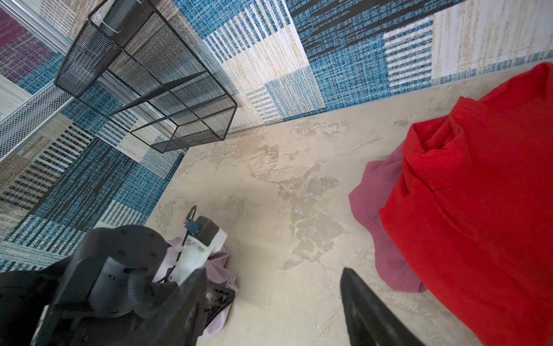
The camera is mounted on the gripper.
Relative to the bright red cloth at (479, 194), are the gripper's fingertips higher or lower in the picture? The gripper's fingertips are lower in the picture.
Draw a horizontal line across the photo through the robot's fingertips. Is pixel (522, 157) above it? Yes.
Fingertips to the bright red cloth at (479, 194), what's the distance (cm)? Looks like 21.8 centimeters.
